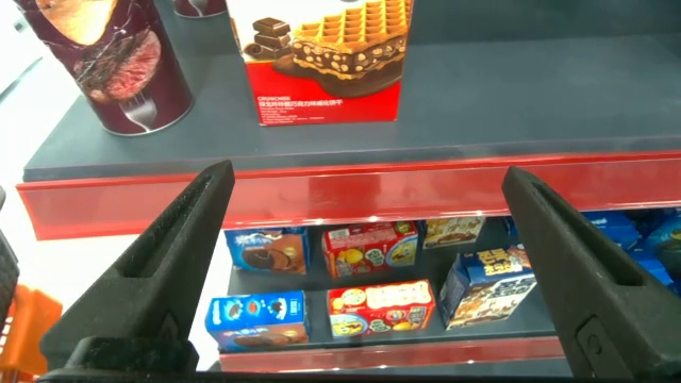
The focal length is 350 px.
please estimate depth for the spot at [436, 52]
around 11.8 inches
Estimate depth: the spot at [320, 102].
around 9.0 inches
Estimate the distance from the camera to the spot at [598, 335].
around 3.1 inches
What is the distance between the spot at [436, 52] and the spot at [77, 155], measured point to point?
around 11.2 inches
For this image, determine the depth of the spot at [398, 75].
around 8.6 inches
Range to the spot at [166, 90]?
around 9.4 inches
